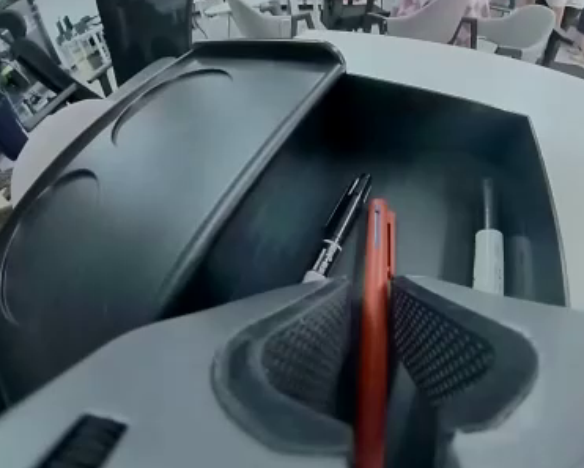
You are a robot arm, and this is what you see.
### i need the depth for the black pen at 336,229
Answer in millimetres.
127

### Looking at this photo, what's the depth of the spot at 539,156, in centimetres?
6.8

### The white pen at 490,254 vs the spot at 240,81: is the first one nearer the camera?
Yes

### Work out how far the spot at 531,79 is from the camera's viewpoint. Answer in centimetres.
16.1

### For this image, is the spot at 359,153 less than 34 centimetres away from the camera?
Yes

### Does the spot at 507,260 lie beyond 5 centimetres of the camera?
Yes

